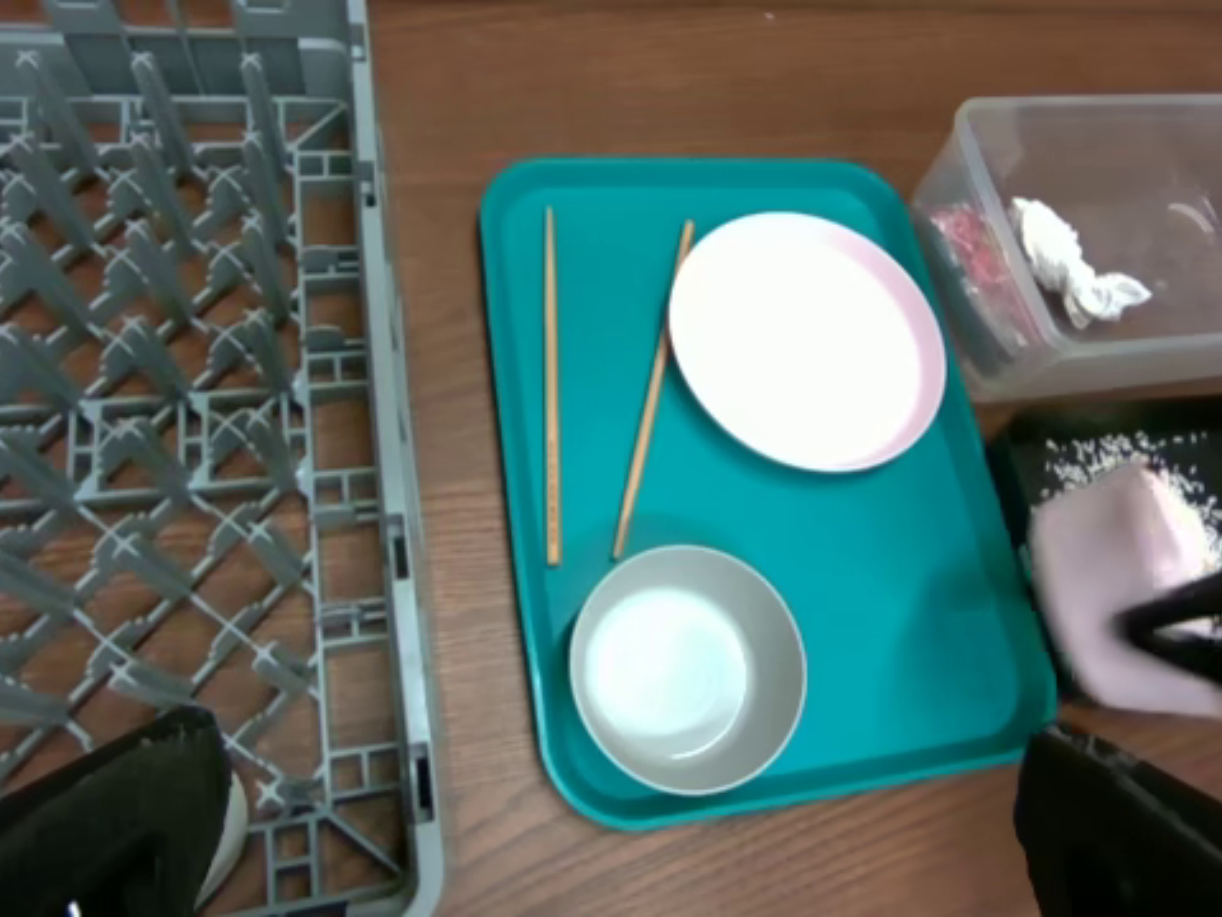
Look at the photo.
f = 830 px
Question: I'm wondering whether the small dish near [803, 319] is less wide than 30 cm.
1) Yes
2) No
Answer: 1)

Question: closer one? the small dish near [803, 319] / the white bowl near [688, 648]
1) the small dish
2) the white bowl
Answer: 2)

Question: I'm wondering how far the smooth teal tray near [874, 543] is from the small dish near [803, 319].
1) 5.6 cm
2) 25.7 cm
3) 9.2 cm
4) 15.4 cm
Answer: 4)

